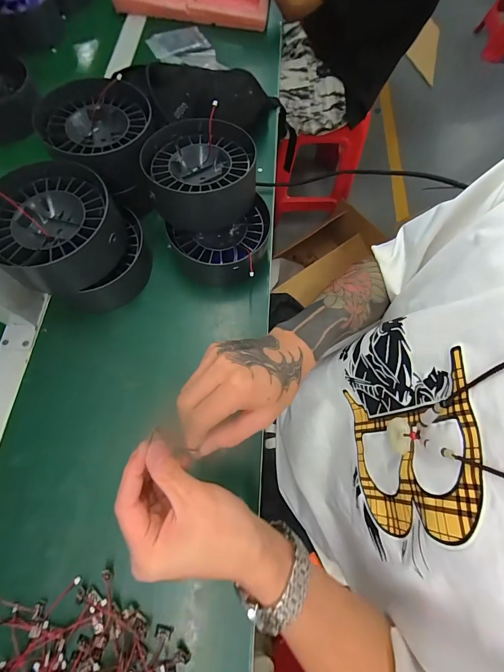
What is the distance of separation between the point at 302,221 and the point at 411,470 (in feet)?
4.030

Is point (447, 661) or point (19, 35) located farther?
point (19, 35)

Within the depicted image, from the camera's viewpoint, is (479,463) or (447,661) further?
(447,661)

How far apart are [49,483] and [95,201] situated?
311 mm

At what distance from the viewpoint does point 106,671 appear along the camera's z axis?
1.076 ft

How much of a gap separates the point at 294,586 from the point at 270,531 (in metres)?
0.037

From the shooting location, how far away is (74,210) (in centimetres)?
36.4

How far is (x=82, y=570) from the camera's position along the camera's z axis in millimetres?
355

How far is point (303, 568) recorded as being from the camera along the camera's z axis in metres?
0.279

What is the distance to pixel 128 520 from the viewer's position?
22.6 cm

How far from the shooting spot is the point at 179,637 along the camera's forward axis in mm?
348

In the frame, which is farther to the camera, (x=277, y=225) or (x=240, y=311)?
(x=277, y=225)

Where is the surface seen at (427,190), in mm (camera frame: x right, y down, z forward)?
(643, -544, 1125)

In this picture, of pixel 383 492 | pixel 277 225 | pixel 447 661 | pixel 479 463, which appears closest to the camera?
pixel 479 463

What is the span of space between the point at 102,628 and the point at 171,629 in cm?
6.4

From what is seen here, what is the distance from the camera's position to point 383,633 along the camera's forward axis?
30.9 cm

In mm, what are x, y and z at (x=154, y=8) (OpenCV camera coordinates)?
(-218, -732, 626)

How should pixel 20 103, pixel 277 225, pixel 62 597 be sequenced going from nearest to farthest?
pixel 62 597 → pixel 20 103 → pixel 277 225

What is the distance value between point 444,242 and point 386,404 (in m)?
0.166

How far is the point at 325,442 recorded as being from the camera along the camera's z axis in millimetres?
425

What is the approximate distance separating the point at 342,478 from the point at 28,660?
13.24 inches

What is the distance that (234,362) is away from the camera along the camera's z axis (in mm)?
250

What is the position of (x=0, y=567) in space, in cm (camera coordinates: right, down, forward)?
(-24.7, 22.2, 34.7)
